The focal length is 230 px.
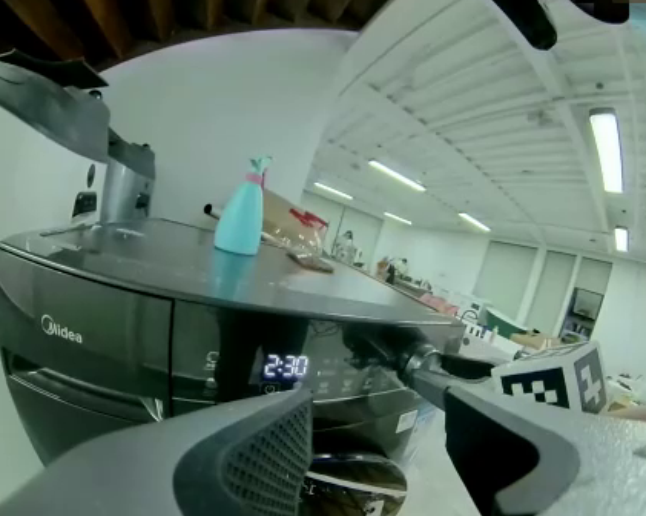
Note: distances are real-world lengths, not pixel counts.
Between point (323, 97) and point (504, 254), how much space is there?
5.222 metres

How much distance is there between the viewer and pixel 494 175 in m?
2.871

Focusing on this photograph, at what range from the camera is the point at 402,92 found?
6.995ft

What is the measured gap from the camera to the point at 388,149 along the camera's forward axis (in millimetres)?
3654

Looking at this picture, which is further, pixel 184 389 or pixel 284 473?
pixel 184 389

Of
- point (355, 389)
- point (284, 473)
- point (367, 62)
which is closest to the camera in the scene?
point (284, 473)

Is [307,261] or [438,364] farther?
[307,261]

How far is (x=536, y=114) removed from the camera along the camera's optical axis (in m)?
1.076

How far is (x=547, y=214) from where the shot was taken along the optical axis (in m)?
2.994

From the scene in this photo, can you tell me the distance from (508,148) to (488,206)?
2.301 meters

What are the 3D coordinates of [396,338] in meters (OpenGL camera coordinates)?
(0.084, -0.096, -0.250)

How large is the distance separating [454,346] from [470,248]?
18.509 ft

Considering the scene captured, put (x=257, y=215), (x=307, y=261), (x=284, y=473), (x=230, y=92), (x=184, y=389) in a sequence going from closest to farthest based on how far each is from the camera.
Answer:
1. (x=284, y=473)
2. (x=184, y=389)
3. (x=257, y=215)
4. (x=307, y=261)
5. (x=230, y=92)

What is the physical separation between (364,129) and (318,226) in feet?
9.650

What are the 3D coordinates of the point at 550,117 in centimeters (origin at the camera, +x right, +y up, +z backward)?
(157.0, 109.8, -100.6)

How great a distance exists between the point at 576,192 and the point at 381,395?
3939 millimetres

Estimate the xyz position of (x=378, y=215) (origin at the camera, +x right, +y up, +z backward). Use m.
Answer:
(1.447, 1.153, -5.983)

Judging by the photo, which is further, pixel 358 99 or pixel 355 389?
pixel 358 99

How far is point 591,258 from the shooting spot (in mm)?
2860

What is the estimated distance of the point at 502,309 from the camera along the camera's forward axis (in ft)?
13.778

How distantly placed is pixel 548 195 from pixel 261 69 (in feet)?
13.412

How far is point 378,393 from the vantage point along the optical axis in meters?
0.249

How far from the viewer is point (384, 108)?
7.829ft
